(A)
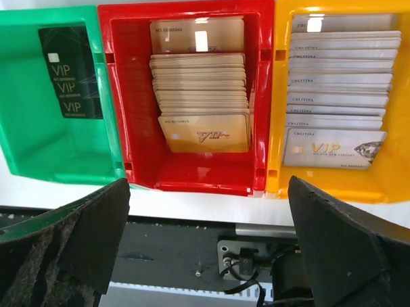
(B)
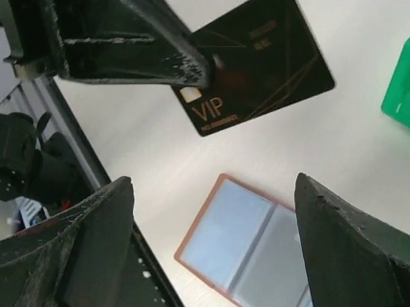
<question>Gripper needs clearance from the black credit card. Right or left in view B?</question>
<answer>left</answer>
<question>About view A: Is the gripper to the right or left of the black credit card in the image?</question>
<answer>right</answer>
